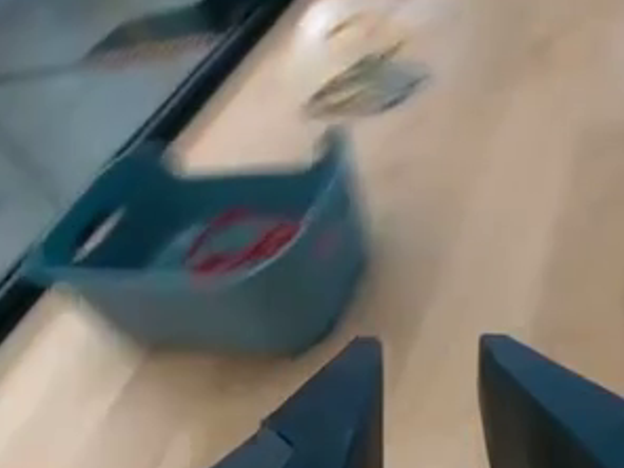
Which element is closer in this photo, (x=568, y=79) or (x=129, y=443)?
(x=129, y=443)

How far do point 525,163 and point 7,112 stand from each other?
12.280 ft

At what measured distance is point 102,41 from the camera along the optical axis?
3930 mm

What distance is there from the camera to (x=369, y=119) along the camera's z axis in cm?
44.2

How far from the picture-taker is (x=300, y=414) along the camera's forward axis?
3.01 inches

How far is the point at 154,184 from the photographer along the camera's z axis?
0.40 meters

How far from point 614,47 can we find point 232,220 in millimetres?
248

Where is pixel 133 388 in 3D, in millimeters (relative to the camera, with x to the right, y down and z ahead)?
(-85, 75, 333)

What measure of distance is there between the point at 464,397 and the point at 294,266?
0.275ft

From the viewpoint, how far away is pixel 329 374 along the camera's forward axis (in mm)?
88

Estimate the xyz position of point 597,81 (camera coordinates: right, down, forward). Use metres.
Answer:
(0.162, -0.087, 0.379)

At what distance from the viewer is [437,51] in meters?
0.48

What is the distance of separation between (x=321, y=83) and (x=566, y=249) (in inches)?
10.51

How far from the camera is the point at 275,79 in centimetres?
54.6

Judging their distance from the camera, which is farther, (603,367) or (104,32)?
(104,32)

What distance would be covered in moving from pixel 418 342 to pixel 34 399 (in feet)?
0.67

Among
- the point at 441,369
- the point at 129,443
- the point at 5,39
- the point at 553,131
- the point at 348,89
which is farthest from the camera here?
the point at 5,39

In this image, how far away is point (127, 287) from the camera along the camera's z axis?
29.8cm

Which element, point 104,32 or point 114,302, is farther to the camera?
point 104,32

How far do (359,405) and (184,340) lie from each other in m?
0.26

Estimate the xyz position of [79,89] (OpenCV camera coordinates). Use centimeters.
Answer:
(-115.8, -72.0, 353.6)

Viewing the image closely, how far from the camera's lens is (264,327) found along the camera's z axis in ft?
0.96

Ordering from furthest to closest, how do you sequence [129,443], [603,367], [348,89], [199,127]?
[199,127] → [348,89] → [129,443] → [603,367]
